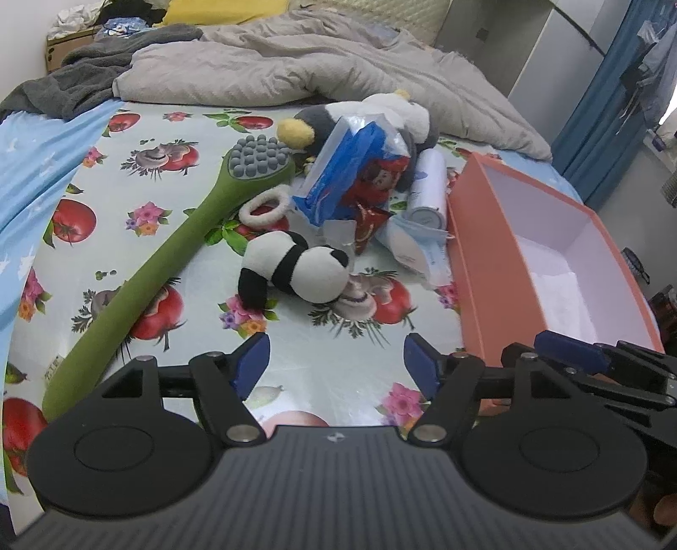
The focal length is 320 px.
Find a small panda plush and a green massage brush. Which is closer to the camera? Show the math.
Small panda plush: pixel (278, 258), depth ≈ 29.1 cm
Green massage brush: pixel (257, 165), depth ≈ 38.0 cm
Compare the depths: 29.1 < 38.0
Closer: small panda plush
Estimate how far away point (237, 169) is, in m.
0.365
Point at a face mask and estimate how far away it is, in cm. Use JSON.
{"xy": [419, 247], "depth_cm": 39.9}
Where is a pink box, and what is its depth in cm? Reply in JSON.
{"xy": [537, 262], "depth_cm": 48.4}
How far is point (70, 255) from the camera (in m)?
0.261
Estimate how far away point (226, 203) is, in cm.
35.6
